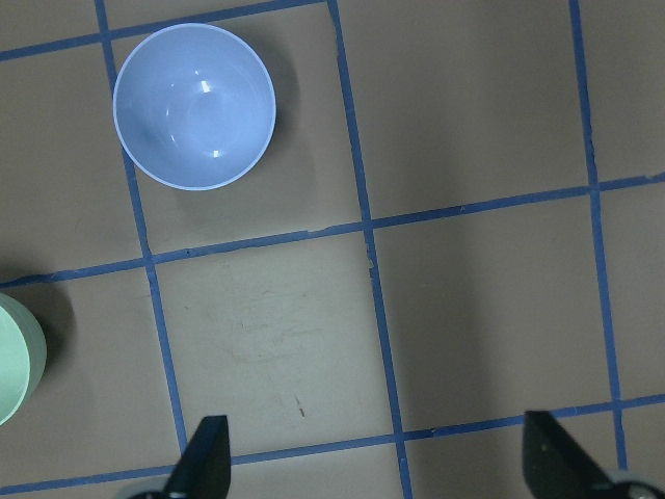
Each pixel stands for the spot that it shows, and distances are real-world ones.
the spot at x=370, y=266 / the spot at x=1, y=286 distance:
41.0 centimetres.
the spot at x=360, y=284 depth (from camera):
52.3 centimetres.
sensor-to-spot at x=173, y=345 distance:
53.5 centimetres.
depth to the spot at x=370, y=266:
52.1 centimetres.
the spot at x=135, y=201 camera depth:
52.1 centimetres.
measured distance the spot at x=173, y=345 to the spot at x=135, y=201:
16.4 centimetres.
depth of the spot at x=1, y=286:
53.4 centimetres.
